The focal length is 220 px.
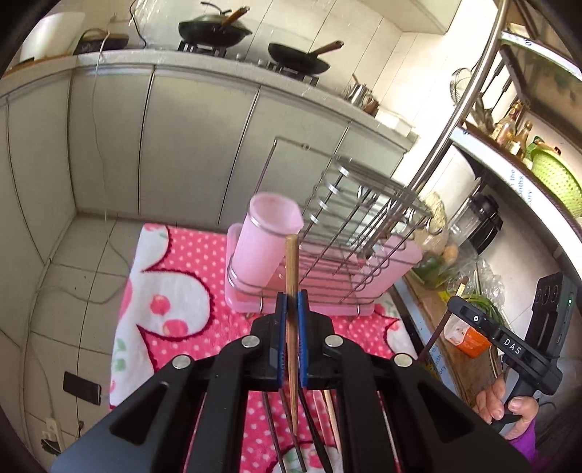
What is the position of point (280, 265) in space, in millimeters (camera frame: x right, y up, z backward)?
(-18, -40, -353)

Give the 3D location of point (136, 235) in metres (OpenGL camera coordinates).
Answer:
(-0.711, 0.020, -0.855)

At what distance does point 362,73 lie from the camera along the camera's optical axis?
110.1 centimetres

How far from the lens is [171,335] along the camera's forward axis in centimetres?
24.1

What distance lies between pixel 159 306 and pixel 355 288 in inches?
11.25

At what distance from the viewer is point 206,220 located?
1.00 meters

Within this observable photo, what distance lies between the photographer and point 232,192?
926 mm

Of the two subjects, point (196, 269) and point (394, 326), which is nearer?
point (196, 269)

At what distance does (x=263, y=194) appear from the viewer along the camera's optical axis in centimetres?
24.6

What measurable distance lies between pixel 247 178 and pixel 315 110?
0.39 metres

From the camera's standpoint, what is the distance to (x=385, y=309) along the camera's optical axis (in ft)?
1.40

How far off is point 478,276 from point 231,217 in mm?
1006

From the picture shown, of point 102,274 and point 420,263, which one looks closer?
point 420,263

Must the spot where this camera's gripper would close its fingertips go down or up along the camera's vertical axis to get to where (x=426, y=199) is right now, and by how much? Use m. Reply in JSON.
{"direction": "up", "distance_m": 0.134}

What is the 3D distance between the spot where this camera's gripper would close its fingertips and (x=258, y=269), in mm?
137

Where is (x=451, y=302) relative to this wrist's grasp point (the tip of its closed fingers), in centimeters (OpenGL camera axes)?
(17.6, -3.4, -6.2)

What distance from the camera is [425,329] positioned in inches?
16.88

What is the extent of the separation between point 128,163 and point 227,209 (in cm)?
49.4

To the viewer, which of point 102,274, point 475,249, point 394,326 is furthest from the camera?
point 102,274

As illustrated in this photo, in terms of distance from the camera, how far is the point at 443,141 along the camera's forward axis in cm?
42.8

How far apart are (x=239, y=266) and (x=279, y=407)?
190 mm

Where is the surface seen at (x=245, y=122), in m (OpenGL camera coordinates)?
(-0.167, 0.427, -0.722)

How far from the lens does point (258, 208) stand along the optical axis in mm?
230

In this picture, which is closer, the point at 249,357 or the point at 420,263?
the point at 249,357

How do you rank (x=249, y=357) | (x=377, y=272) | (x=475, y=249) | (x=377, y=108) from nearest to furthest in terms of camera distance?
1. (x=249, y=357)
2. (x=377, y=272)
3. (x=475, y=249)
4. (x=377, y=108)

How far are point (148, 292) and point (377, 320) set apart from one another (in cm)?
41.1

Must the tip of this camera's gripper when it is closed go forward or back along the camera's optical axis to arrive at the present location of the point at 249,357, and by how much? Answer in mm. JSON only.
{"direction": "back", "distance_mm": 61}
